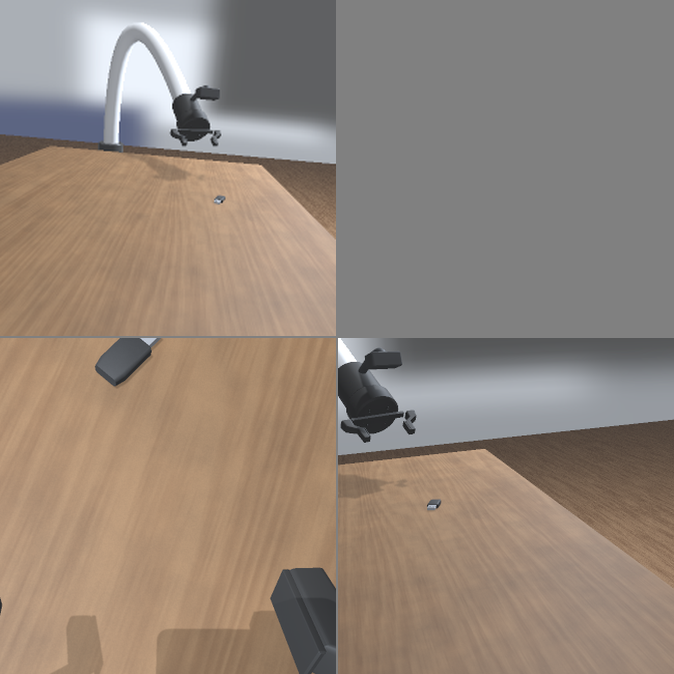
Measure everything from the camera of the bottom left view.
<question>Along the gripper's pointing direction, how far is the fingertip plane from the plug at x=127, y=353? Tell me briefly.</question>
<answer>The plug at x=127, y=353: 0.160 meters.</answer>
